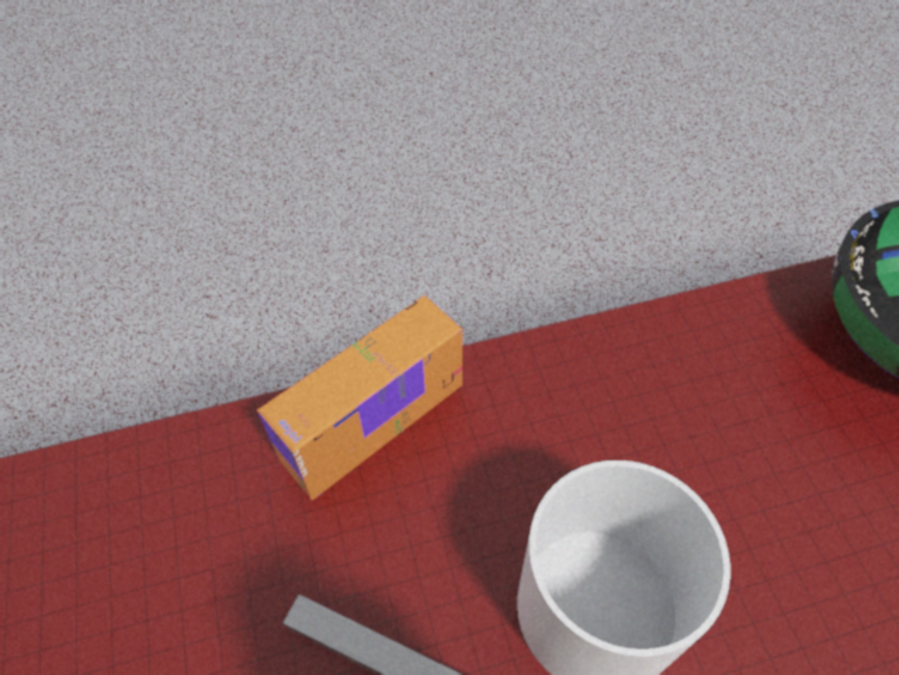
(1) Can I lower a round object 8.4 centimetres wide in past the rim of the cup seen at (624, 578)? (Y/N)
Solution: N.
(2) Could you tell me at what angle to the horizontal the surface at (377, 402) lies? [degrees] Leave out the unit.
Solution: 90
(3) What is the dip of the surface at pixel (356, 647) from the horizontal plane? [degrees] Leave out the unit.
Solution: 0
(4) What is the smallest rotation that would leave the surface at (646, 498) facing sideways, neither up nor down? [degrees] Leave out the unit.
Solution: 0
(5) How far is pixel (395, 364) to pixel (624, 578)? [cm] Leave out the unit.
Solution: 9.6
